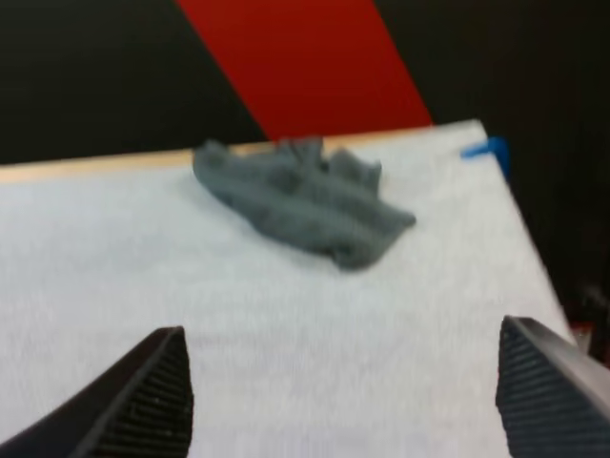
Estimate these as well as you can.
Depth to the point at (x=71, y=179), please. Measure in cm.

74.5 centimetres

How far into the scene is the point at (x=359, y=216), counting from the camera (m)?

0.591 metres

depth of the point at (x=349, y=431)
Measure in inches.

16.1 inches

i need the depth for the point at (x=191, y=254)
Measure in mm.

595 millimetres

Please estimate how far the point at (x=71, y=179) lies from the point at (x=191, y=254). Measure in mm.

253 millimetres

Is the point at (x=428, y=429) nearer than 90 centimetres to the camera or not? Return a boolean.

True

